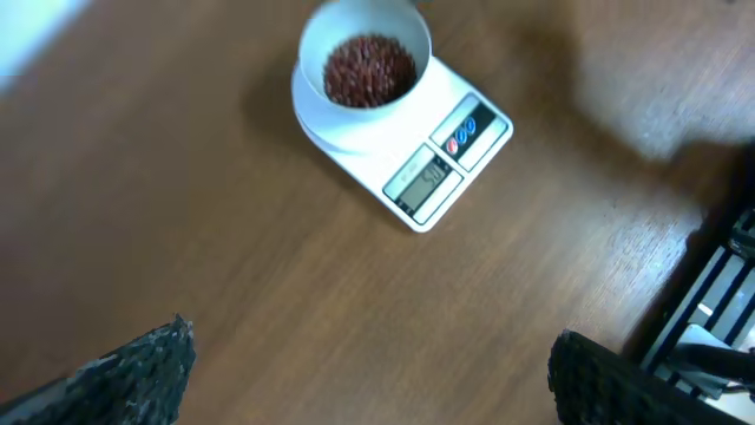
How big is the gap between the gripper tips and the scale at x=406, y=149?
I estimate 31.3 centimetres.
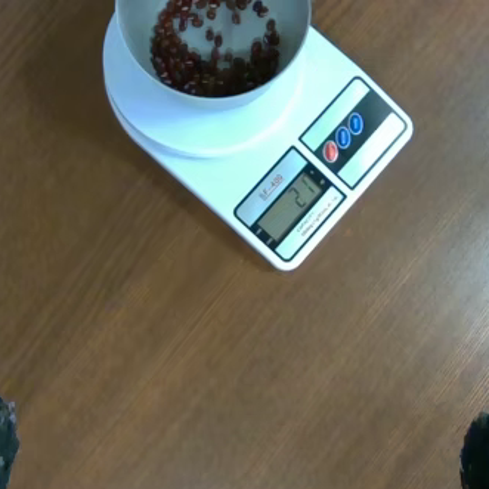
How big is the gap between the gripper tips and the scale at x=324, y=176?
I estimate 28.5 centimetres.
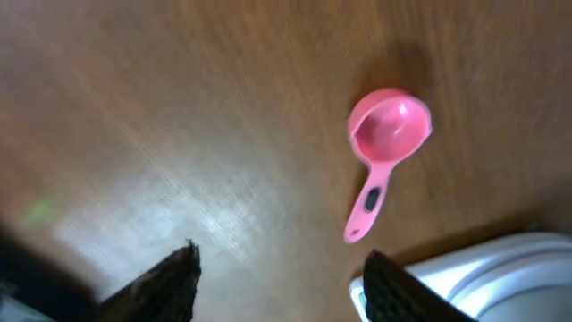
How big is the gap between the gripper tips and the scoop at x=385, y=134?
I estimate 12.8 centimetres.
